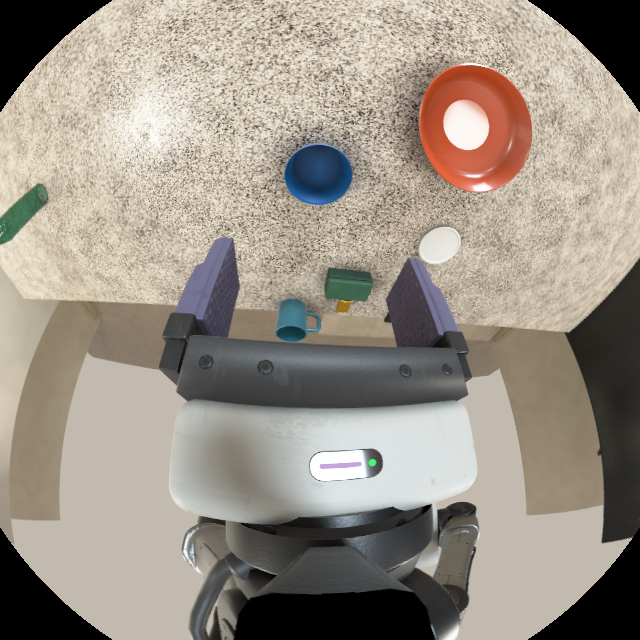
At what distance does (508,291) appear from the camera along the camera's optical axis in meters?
0.56

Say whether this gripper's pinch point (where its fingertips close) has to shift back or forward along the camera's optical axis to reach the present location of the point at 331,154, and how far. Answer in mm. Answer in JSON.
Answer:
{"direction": "forward", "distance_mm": 166}

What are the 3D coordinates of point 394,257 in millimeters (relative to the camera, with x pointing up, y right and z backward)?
(138, 164, -476)

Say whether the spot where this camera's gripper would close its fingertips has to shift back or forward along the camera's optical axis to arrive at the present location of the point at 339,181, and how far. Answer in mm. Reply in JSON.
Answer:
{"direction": "forward", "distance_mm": 199}

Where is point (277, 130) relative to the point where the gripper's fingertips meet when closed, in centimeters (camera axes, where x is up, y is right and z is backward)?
(25.6, -6.4, -13.0)

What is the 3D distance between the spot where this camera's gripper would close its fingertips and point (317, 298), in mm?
456

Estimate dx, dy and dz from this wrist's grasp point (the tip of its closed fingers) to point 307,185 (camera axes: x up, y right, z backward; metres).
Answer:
(0.197, -0.021, -0.211)

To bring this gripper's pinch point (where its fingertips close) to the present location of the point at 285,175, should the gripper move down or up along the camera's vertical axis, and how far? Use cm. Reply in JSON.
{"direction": "up", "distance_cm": 18.2}

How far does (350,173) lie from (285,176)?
0.311ft

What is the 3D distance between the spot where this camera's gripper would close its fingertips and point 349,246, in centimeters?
35.2

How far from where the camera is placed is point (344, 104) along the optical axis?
22.7cm

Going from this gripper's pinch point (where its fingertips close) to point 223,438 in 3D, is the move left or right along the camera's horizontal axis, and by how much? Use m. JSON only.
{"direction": "left", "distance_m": 0.024}

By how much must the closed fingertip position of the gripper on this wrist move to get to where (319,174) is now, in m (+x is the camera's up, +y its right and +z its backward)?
(0.209, -0.001, -0.195)

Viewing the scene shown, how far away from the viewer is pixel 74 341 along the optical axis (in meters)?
1.56

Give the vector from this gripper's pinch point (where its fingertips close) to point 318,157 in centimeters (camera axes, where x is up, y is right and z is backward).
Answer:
(22.7, -0.2, -17.0)

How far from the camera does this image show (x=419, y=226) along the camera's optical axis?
40.7 cm

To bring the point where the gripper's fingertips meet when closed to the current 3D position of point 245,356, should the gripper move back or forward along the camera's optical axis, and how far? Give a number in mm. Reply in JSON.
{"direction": "back", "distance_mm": 65}

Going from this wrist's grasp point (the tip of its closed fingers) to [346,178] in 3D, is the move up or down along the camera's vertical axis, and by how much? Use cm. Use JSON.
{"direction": "up", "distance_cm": 19.0}

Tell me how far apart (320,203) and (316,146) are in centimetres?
9.6
